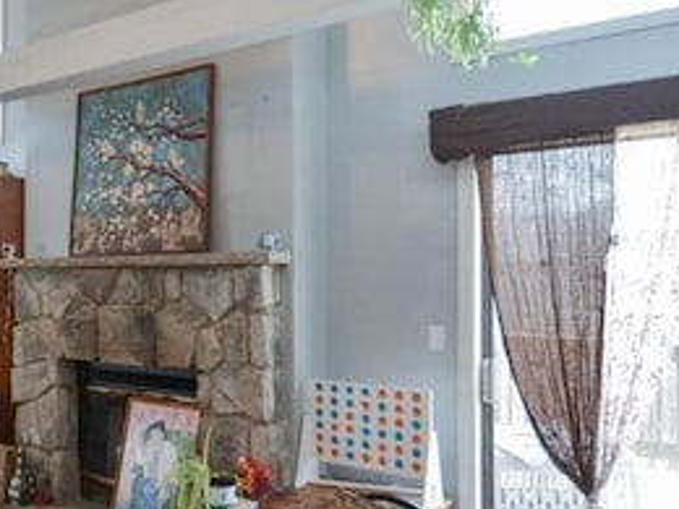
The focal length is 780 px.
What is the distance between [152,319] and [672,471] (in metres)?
2.30

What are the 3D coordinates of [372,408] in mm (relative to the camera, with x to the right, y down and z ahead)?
(107, 646, 3439)

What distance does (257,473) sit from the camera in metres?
3.39

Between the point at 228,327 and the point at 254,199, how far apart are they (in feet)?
2.05

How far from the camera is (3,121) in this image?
5120mm

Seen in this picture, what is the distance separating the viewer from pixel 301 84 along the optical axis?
146 inches

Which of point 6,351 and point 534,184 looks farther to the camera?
point 6,351

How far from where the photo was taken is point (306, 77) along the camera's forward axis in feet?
12.3

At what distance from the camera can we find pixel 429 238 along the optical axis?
367cm

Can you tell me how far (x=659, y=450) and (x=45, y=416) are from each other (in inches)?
115

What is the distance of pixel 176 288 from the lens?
3853 millimetres

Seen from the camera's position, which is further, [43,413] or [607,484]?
[43,413]

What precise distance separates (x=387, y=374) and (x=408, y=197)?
2.68 ft

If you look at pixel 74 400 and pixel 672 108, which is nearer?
pixel 672 108

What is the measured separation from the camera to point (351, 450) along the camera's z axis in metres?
3.47

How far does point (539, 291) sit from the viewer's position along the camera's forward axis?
3.47 meters

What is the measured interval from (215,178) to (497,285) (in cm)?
138

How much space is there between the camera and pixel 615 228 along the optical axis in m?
3.37

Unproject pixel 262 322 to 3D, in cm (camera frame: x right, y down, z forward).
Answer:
(-36, 31, 357)

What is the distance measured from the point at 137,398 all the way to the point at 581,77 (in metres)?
2.51

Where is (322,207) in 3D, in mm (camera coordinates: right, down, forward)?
(-107, -228, 3881)
